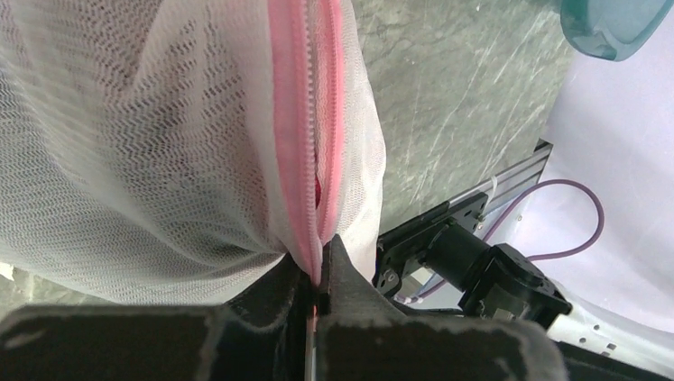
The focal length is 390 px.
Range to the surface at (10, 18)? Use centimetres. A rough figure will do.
Its depth is about 11 cm.

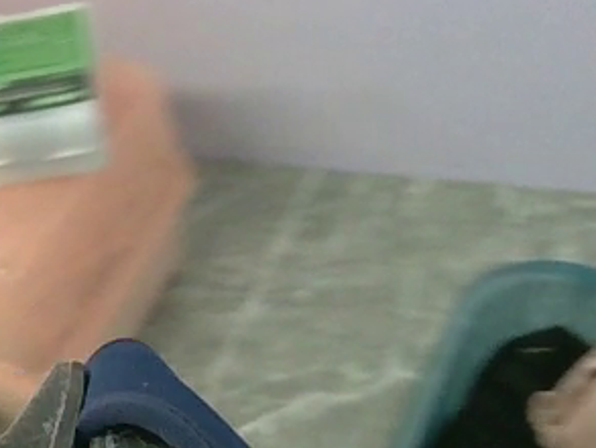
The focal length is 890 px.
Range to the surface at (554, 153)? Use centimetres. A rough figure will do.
Its depth is about 78 cm.

